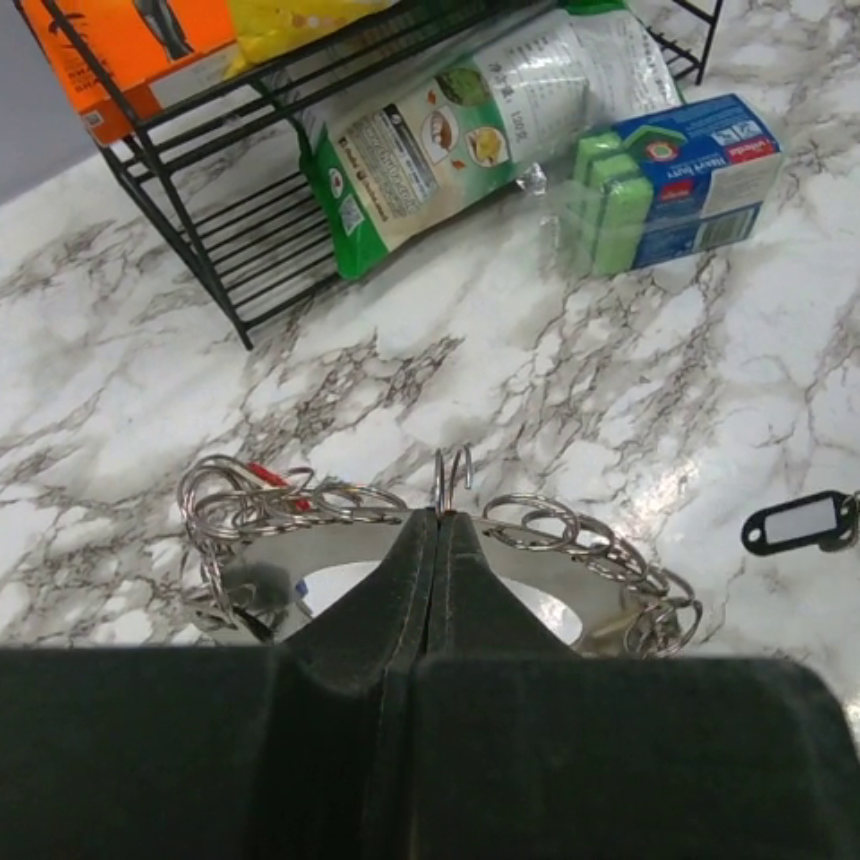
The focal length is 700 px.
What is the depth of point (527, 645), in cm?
7.9
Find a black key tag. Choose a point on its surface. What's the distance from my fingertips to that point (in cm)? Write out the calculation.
Where the fingertips would meet: pixel (442, 527), depth ≈ 14.9 cm
Black key tag: pixel (819, 520), depth ≈ 28.6 cm
Ahead = object depth - fingertip depth = 28.6 - 14.9 = 13.7 cm
Right of the fingertips ≈ 14.9 cm
Down from the fingertips ≈ 1.5 cm
Total distance = √(ahead² + right² + down²) = √(13.7² + 14.9² + 1.5²) = 20.3 cm
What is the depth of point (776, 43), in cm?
59.9
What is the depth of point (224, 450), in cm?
42.1
